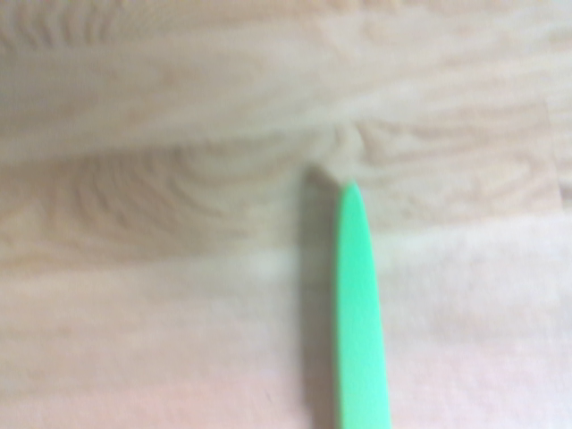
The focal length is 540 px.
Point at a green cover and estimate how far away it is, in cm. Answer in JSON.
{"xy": [362, 379], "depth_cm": 20.0}
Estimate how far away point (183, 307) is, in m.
0.22
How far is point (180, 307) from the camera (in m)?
0.22
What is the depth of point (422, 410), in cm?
21.8
